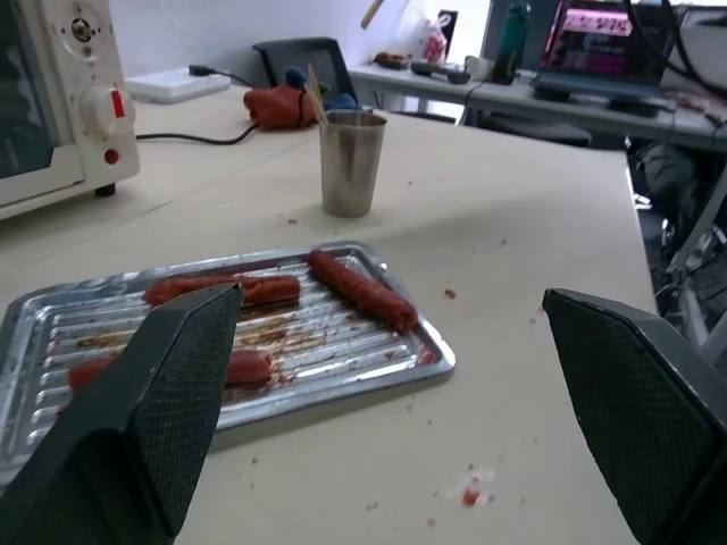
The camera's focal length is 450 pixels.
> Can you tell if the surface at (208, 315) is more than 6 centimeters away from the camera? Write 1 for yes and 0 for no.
1
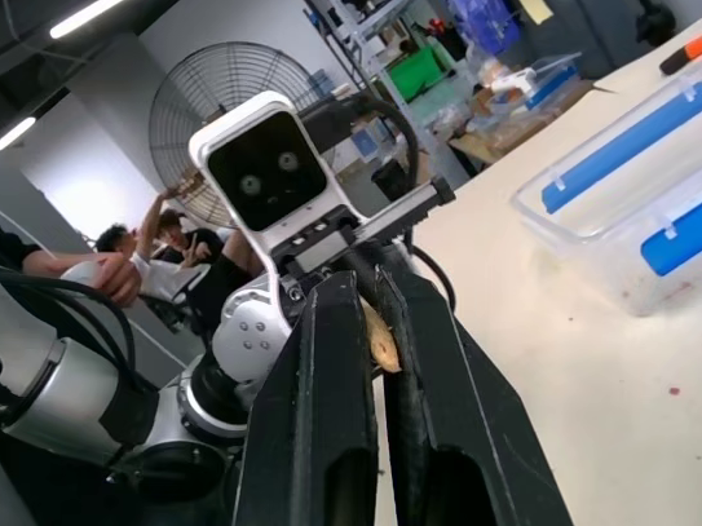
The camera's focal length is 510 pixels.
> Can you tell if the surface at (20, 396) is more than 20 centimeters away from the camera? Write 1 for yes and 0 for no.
1
